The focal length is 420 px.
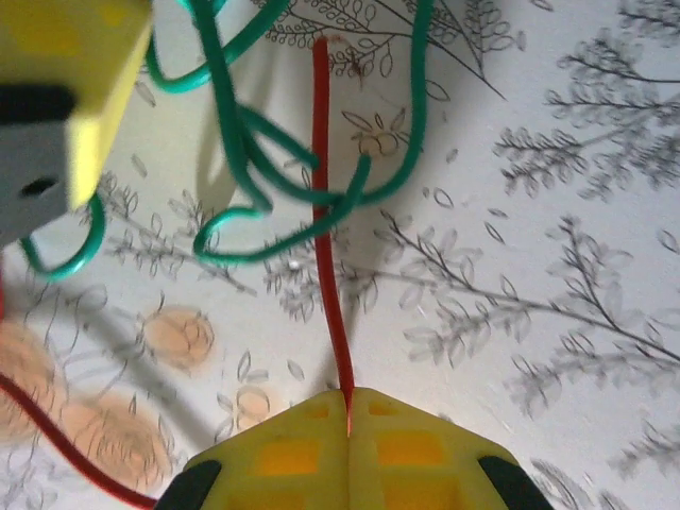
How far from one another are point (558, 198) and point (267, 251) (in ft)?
0.223

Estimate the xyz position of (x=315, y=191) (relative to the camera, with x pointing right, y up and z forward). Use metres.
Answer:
(-0.006, 0.014, 0.095)

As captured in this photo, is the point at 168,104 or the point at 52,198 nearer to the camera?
the point at 52,198

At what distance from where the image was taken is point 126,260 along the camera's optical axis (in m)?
0.105

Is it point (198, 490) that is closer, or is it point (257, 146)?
point (198, 490)

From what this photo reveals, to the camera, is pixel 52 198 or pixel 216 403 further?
pixel 216 403

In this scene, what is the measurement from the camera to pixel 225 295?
0.341ft

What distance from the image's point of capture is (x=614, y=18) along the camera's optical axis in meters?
0.085

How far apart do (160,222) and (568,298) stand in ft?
0.325

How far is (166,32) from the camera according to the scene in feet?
0.314

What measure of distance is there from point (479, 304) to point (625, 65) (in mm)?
59

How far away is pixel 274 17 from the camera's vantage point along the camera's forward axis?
92 mm

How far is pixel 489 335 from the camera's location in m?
0.098

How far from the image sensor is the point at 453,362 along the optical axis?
0.328ft

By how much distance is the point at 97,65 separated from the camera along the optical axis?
0.206 ft

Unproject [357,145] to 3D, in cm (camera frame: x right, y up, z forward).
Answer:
(0.3, 2.5, 9.5)
